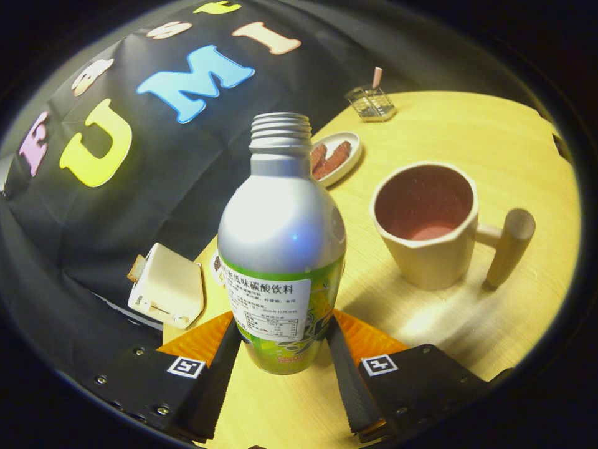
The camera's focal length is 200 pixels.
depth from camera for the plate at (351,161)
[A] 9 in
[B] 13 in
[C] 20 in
B
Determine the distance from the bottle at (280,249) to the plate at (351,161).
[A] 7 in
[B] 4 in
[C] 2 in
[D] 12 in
D
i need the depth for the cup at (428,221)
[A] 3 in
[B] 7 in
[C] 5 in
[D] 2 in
B
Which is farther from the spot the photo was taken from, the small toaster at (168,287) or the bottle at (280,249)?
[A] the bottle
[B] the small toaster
B
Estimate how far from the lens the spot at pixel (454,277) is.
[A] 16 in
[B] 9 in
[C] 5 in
C
